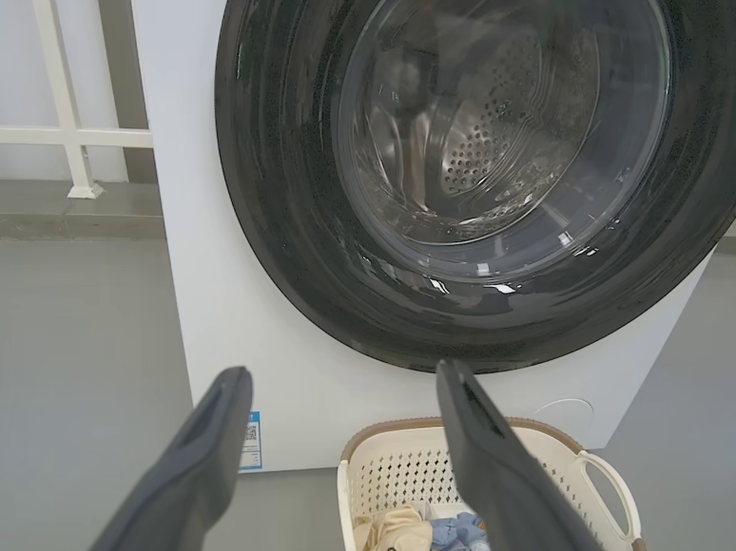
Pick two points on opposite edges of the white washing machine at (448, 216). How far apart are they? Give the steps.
Physical span ≈ 51.2 cm
Edge pixels: (164, 216), (733, 216)
Span in the image = 733 − 164 = 569 px
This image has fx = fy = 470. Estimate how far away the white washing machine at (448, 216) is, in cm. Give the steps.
Distance from the camera = focal length × physical span / span in the image = 470 × 51.2 / 569 = 42.3 cm
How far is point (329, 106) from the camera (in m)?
0.38
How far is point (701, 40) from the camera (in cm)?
36.6
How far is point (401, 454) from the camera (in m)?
0.55
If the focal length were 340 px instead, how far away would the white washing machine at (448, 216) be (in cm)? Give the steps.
Distance from the camera = focal length × physical span / span in the image = 340 × 51.2 / 569 = 30.6 cm
